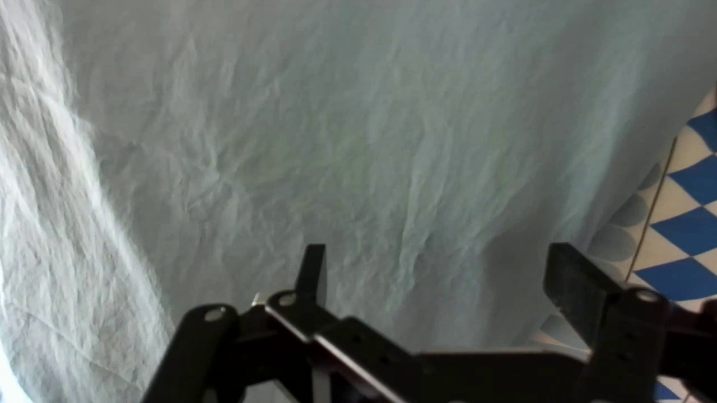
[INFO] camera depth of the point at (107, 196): 21.0 centimeters
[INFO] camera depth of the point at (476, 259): 17.4 centimeters
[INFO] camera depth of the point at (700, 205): 16.9 centimeters
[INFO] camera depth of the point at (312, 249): 15.0 centimeters
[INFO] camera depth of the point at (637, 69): 14.0 centimeters
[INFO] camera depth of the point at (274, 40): 16.6 centimeters
